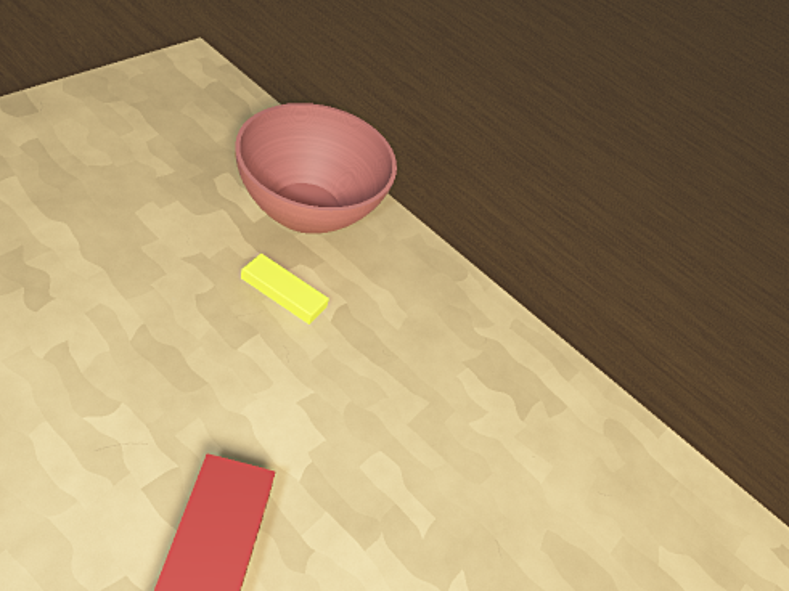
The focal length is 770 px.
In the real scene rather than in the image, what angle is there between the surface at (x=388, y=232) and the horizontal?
0°
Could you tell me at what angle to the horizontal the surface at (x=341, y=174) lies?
52°
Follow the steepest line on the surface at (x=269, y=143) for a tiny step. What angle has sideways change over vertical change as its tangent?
28°
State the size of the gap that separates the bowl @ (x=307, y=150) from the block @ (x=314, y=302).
3 cm
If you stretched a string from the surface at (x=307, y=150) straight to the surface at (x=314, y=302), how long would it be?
19 cm
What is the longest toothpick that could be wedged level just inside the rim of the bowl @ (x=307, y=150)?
15 cm
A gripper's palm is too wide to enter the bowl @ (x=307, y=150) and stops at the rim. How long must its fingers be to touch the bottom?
7 cm
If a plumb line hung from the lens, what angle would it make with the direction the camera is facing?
42°
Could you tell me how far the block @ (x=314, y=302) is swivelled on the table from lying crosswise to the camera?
33°
